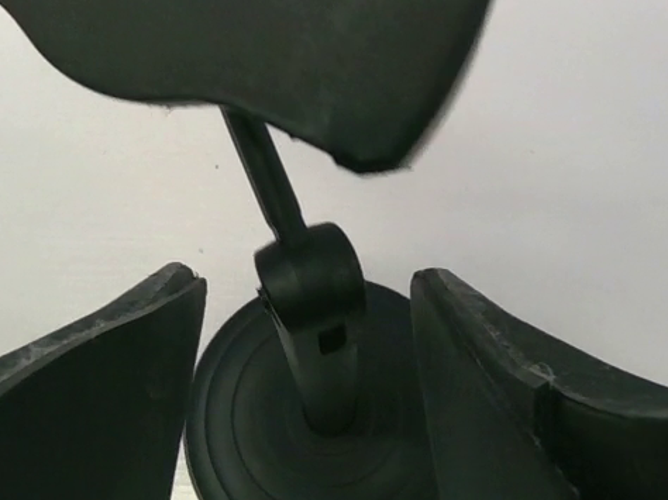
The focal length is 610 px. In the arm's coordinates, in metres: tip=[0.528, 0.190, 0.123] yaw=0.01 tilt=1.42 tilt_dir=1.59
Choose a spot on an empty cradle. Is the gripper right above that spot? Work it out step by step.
Empty cradle: pixel (217, 0)
Going straight down, the gripper lands at: (306, 282)
Gap right in the image: about -0.004 m
Gap up in the image: about -0.009 m, ignoring height (the point only appears above the landing spot because of the viewpoint)
Image right, in the arm's axes = (cos(yaw), sin(yaw)) = (cos(0.01), sin(0.01)) = (1.000, 0.010)
Image up, in the arm's axes = (-sin(yaw), cos(yaw)) = (-0.010, 1.000)
Move = gap right * image right + gap up * image up = -0.004 * (1.000, 0.010) + (-0.009) * (-0.010, 1.000) = (-0.004, -0.009) m
Target = tip + move = (0.528, 0.190) + (-0.004, -0.009) = (0.524, 0.181) m
Distance to move = sqrt((-0.004)^2 + (-0.009)^2) = 0.010 m
Lined up (within 0.02 m)? 0.010 < 0.02, so yes
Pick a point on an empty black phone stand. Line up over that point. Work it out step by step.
Empty black phone stand: pixel (288, 435)
Going straight down, the gripper lands at: (306, 282)
Gap right in the image: about -0.012 m
Gap up in the image: about -0.018 m
Image right, in the arm's axes = (cos(yaw), sin(yaw)) = (cos(0.01), sin(0.01)) = (1.000, 0.010)
Image up, in the arm's axes = (-sin(yaw), cos(yaw)) = (-0.010, 1.000)
Move = gap right * image right + gap up * image up = -0.012 * (1.000, 0.010) + (-0.018) * (-0.010, 1.000) = (-0.012, -0.018) m
Target = tip + move = (0.528, 0.190) + (-0.012, -0.018) = (0.516, 0.172) m
Distance to move = sqrt((-0.012)^2 + (-0.018)^2) = 0.022 m
Already lined up (within 0.02 m)? 0.022 >= 0.02, so no
